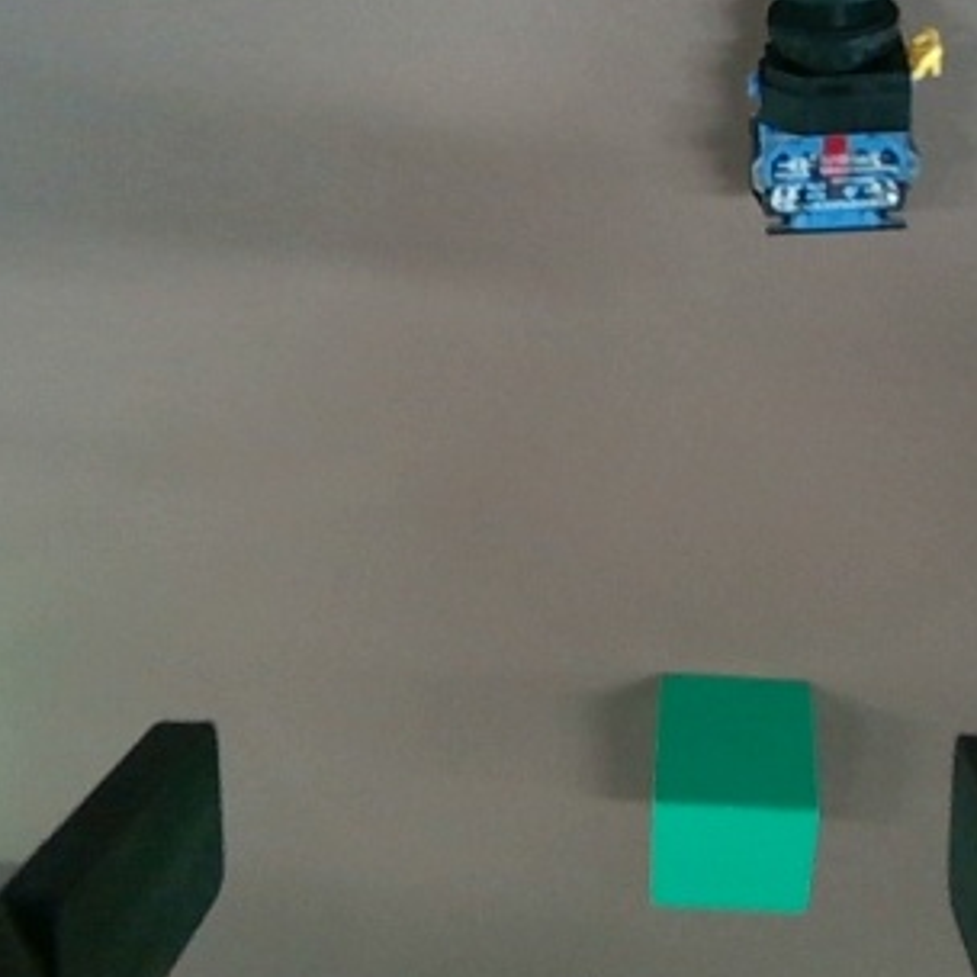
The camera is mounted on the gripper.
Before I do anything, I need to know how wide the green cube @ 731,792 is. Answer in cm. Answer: 4.9 centimeters
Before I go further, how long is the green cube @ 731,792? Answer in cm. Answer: 6.9 centimeters
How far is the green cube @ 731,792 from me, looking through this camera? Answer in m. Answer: 0.364 meters
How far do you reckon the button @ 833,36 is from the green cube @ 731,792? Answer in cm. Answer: 22.3 centimeters
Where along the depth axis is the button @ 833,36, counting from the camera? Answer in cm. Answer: 26.0 centimeters
